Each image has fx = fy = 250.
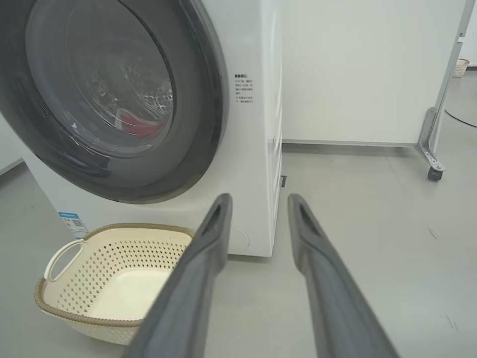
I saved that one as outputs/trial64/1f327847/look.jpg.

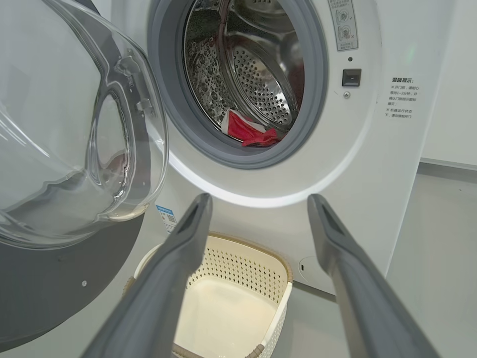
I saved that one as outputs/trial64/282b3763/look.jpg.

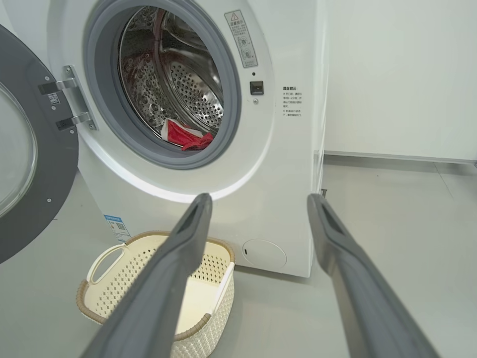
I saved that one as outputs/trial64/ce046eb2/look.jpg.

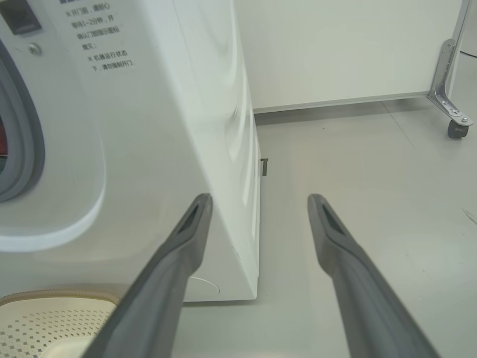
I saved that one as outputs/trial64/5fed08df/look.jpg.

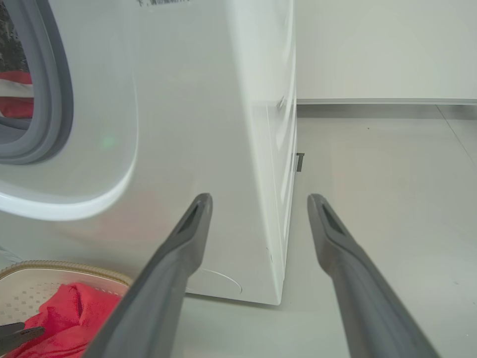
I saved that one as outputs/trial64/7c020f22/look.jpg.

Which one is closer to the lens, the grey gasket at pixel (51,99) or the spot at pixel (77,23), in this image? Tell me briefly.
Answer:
The spot at pixel (77,23) is the nearer one.
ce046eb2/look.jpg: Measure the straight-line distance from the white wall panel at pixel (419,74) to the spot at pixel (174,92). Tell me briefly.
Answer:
77.6 cm or so.
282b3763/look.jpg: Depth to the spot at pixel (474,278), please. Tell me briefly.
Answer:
Estimated at 48.5 cm.
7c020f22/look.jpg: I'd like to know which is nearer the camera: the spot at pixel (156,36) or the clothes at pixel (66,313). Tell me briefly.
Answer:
That would be the spot at pixel (156,36).
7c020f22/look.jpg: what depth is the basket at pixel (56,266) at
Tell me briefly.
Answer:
About 34.2 cm.
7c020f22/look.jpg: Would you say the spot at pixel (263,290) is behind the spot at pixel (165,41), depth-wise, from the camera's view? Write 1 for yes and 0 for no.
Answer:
1
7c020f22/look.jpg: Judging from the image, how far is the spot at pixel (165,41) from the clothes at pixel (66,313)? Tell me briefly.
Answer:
I'd say 36.2 cm.
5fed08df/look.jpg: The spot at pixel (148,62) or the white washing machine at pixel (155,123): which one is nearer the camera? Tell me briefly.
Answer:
That would be the spot at pixel (148,62).
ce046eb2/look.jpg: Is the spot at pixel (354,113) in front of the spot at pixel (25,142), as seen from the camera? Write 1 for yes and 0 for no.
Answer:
0
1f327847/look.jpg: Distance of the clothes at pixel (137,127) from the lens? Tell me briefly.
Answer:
52.7 cm from the camera.
